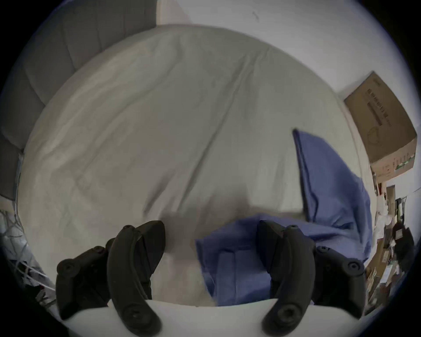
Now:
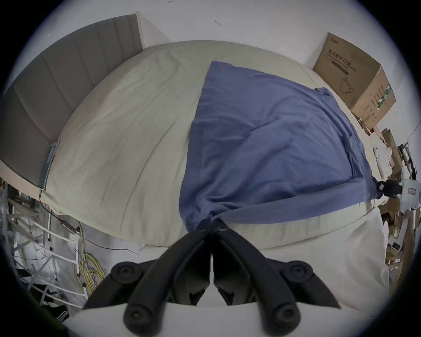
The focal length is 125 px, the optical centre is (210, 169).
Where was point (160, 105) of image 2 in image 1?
[101, 173]
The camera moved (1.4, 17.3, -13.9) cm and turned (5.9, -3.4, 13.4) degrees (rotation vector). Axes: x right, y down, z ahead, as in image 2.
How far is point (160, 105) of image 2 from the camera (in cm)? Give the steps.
Match in image 1: (101, 173)
Lens distortion: too large to triangulate
Depth ≈ 23.1 cm
